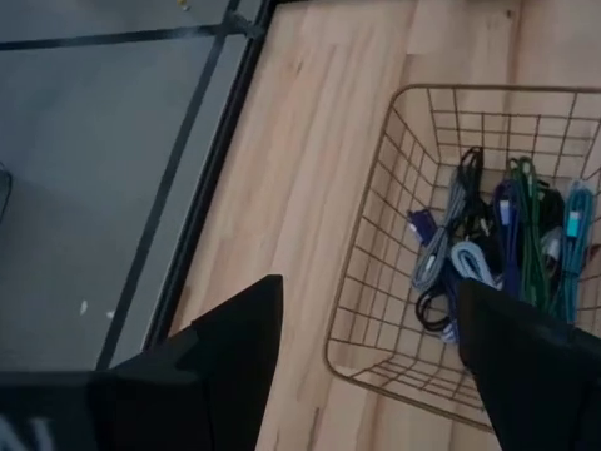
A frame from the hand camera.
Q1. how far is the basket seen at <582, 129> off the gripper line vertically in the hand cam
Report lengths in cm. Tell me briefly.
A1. The basket seen at <582, 129> is 0.7 centimetres up.

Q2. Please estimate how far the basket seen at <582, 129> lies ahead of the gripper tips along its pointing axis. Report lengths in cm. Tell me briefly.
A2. I'd say 36.3 centimetres.

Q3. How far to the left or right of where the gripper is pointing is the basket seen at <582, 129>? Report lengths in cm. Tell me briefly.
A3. About 25.9 centimetres to the right.

